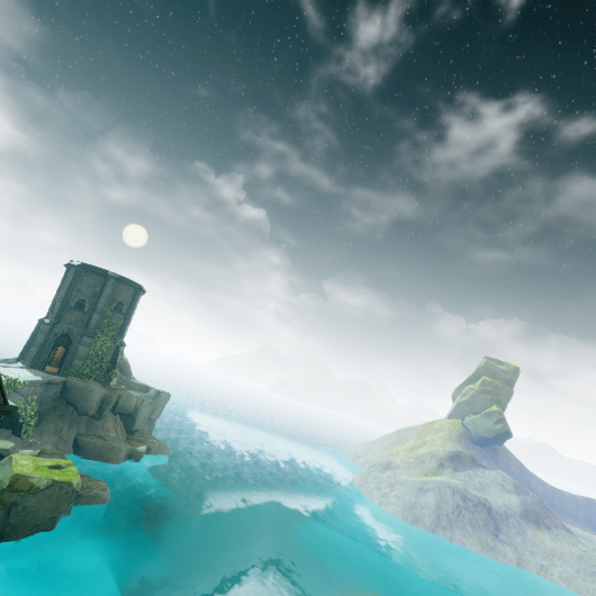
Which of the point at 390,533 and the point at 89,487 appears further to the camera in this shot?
the point at 390,533

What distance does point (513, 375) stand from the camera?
66268 mm

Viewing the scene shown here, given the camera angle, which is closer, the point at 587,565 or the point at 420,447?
the point at 587,565

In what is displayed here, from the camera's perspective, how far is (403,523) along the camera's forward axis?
35618mm

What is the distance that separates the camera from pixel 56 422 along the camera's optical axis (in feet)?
90.6

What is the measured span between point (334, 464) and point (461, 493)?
28288mm

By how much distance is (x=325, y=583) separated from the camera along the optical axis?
2887 cm

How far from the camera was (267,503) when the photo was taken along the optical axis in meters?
44.2

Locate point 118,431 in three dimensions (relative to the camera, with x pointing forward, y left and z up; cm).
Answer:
(3219, 1627, -1226)

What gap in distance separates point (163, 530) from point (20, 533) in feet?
71.1

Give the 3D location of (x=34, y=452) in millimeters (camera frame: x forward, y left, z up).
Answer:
(20393, 15191, -9014)

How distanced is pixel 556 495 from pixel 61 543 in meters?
66.7

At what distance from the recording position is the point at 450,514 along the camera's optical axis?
3595cm

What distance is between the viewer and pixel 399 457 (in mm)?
57838

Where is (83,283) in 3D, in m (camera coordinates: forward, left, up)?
(32.20, 19.04, 1.08)

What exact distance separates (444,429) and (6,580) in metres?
61.7

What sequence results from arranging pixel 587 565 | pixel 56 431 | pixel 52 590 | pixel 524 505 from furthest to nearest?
1. pixel 524 505
2. pixel 587 565
3. pixel 56 431
4. pixel 52 590

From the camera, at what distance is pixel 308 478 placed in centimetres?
5968

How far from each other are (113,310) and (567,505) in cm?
6806

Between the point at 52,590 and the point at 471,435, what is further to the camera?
the point at 471,435

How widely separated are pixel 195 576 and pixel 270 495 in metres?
19.8

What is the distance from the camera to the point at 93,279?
106 feet

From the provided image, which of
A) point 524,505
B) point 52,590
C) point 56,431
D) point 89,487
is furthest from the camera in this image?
point 524,505
